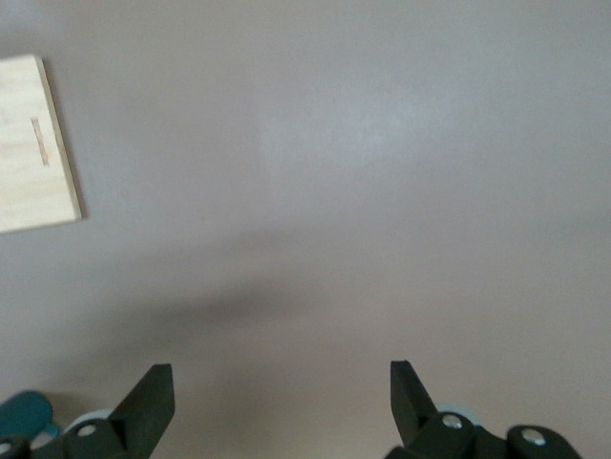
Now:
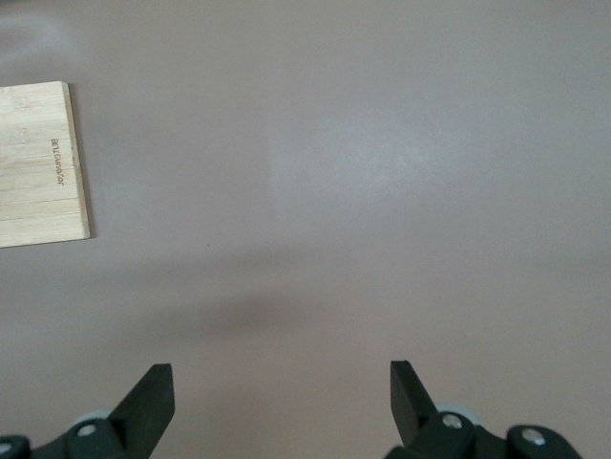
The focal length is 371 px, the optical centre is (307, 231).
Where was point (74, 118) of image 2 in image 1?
[53, 95]
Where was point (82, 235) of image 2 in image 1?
[73, 217]
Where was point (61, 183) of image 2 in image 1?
[46, 164]
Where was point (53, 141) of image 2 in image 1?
[33, 120]
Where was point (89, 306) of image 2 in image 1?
[88, 288]
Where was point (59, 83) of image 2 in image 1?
[32, 58]
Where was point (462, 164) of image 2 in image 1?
[457, 119]
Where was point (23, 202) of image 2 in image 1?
[9, 186]
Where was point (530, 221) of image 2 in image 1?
[528, 173]
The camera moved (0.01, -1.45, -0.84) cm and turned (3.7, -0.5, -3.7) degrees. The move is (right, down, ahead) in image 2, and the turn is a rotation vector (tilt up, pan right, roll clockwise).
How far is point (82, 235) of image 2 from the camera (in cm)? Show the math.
In image 1: (73, 217)
Lens distortion: small
With the camera's turn undone = (73, 217) rotated by (-3.7, 0.5, 3.7) degrees = (78, 226)
Shift in y = 226 - 235 = -9 px, too small to triangulate
Depth ≈ 56.3 cm
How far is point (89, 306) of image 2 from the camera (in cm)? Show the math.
In image 1: (88, 288)
Lens distortion: small
With the camera's turn undone = (88, 288) rotated by (-3.7, 0.5, 3.7) degrees = (86, 298)
Shift in y = 298 - 306 = -8 px, too small to triangulate
Depth ≈ 59.0 cm
